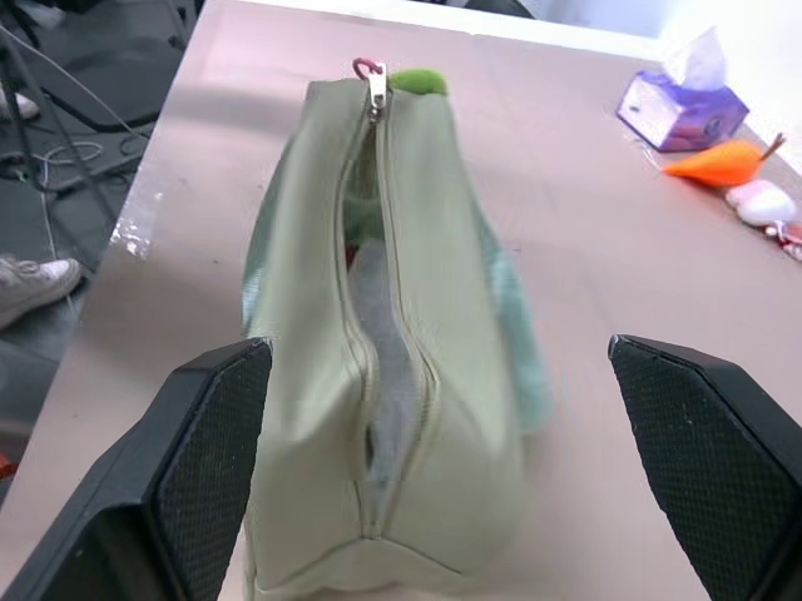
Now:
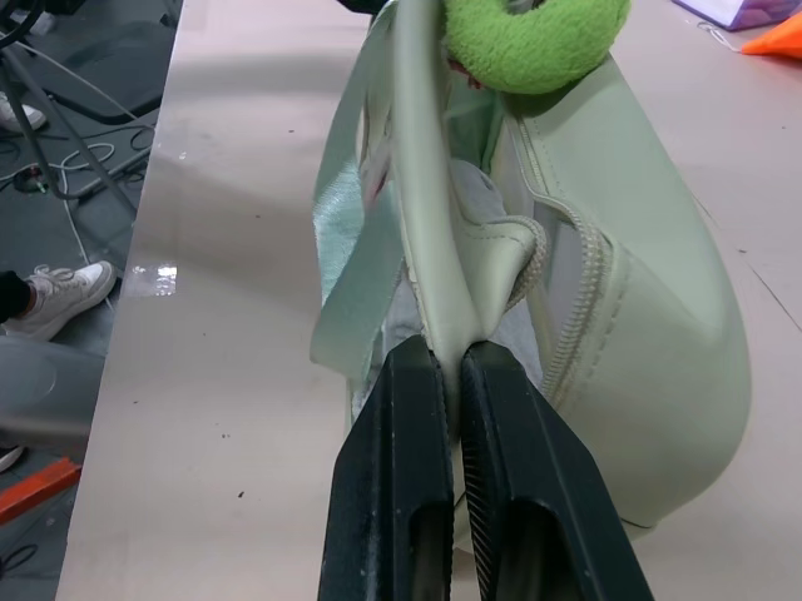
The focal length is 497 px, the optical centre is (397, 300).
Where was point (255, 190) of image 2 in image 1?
[216, 239]
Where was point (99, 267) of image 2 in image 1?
[66, 264]
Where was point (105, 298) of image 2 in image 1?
[67, 295]
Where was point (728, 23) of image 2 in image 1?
[658, 144]
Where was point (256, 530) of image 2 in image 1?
hidden
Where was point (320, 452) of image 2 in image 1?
hidden
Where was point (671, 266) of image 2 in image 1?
[454, 384]
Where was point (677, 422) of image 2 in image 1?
[446, 491]
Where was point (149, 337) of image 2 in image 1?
[99, 359]
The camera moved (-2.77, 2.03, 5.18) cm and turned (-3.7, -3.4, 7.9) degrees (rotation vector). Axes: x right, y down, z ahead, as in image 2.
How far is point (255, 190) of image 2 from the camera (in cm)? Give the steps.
In image 1: (216, 239)
Lens distortion: small
Without the rotation = (216, 239) rotated by (3.7, 3.4, -7.9) degrees = (239, 231)
Disparity in y = 231 - 190 = 41 px
Pixels from centre = 231 - 300 = -69 px
Depth = (focal length * move down - pixels from centre * move ahead) / disparity = (497 * 2.03 - (-69) * 5.18) / 41 = (1008.91 - (-357.42)) / 41 = 1366.33 / 41 = 33.3 cm
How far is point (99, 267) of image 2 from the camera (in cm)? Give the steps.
In image 1: (66, 264)
Lens distortion: small
Without the rotation = (66, 264) rotated by (3.7, 3.4, -7.9) degrees = (102, 276)
Disparity in y = 276 - 267 = 9 px, too small to triangulate
Depth by eye ≈ 120.2 cm
